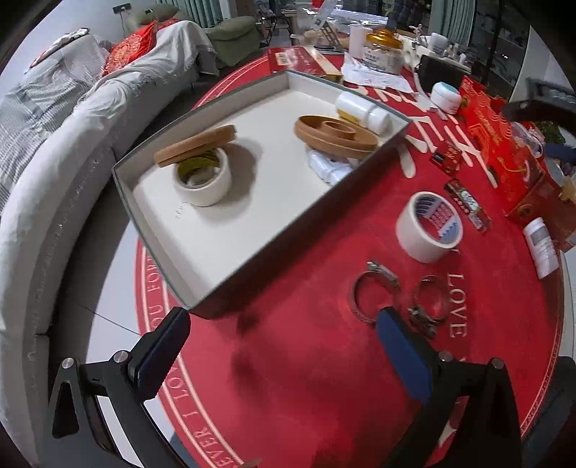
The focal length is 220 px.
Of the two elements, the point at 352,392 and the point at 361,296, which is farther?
the point at 361,296

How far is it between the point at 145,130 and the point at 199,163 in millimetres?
1311

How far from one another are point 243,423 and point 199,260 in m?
0.127

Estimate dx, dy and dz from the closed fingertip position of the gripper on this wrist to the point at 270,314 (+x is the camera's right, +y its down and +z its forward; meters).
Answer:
(-0.008, 0.013, 0.017)

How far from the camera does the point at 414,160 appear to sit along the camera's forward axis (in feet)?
0.690

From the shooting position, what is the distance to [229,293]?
0.142 meters

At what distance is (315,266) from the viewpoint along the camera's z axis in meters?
0.161

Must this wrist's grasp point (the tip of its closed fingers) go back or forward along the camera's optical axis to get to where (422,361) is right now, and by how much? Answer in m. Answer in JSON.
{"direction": "back", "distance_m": 0.069}

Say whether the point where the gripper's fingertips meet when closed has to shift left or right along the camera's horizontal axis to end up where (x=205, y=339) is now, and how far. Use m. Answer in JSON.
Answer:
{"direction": "left", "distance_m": 0.055}

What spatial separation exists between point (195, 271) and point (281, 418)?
12.4cm

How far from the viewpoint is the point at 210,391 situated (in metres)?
0.124

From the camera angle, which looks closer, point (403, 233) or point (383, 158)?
point (403, 233)

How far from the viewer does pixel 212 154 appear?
0.578 feet

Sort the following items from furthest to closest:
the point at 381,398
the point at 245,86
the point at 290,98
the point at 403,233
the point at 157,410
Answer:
the point at 157,410 → the point at 290,98 → the point at 245,86 → the point at 403,233 → the point at 381,398

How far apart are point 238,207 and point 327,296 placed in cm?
10.3

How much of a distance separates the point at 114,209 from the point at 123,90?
54.2cm

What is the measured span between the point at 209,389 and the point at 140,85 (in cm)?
113.3

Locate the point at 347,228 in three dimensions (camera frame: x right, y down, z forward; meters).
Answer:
(0.053, -0.014, 0.174)

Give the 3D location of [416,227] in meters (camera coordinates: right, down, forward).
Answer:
(0.096, -0.013, 0.138)

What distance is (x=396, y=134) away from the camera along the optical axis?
18.1 cm

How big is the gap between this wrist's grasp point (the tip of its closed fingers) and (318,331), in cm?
3.5

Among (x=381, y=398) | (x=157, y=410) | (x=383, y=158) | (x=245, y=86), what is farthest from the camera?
(x=157, y=410)

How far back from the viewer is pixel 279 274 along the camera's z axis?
6.30 inches

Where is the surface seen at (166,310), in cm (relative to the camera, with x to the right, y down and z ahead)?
(-9.1, 5.0, 15.2)

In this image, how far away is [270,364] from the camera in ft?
0.432

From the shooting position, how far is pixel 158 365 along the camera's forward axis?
72 mm

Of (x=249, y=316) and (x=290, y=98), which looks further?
(x=290, y=98)
